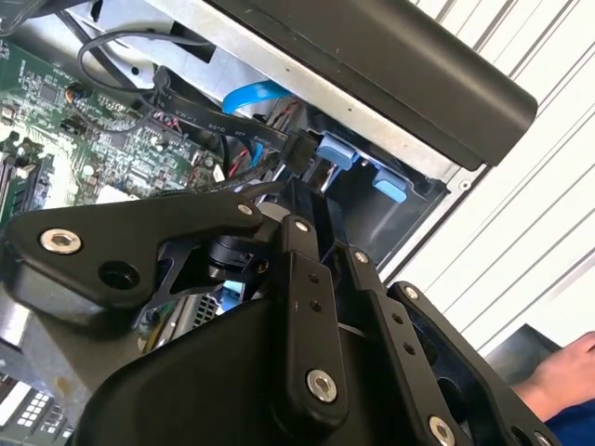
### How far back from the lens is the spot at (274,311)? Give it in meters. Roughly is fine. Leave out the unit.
0.09

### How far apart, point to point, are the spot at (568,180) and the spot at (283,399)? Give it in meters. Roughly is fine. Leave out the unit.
0.38

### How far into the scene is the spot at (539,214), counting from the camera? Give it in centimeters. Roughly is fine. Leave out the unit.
36

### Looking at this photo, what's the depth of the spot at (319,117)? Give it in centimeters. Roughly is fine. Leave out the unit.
16

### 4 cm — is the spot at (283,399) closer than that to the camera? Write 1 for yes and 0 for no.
0

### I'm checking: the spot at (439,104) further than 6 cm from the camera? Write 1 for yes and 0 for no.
1

